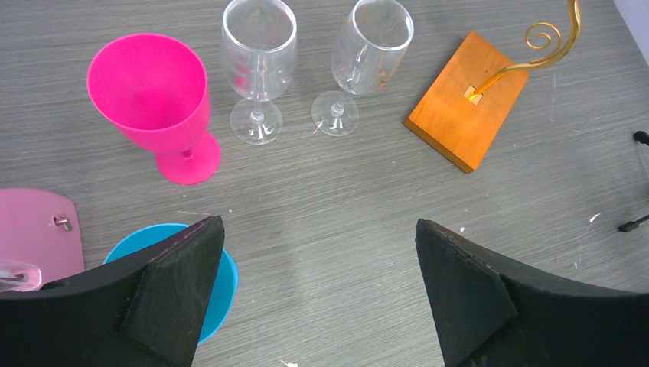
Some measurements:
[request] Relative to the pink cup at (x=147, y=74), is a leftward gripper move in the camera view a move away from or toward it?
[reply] toward
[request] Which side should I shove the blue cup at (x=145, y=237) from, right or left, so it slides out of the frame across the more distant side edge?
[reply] left
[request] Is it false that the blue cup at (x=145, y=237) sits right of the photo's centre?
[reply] yes
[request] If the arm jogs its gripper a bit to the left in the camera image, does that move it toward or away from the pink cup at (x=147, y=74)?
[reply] toward
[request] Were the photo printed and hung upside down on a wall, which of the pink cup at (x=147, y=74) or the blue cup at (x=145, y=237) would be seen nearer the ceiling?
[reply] the blue cup
